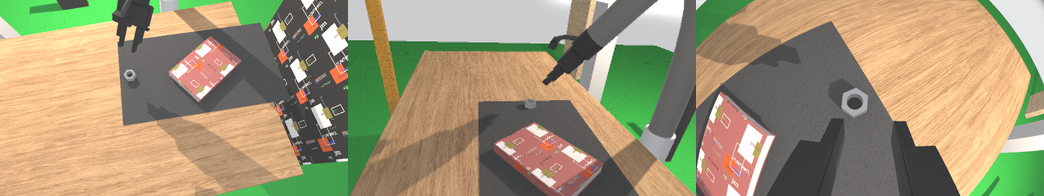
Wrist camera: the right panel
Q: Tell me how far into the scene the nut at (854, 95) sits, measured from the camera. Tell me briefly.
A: I'd say 22.9 cm.
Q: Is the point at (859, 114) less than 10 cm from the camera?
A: No
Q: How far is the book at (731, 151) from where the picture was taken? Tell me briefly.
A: 16.2 cm or so.
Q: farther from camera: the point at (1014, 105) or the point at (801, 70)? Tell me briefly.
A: The point at (1014, 105) is the more distant one.
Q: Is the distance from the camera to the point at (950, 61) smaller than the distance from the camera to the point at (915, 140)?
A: No
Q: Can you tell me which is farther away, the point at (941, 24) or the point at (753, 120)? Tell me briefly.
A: That would be the point at (941, 24).
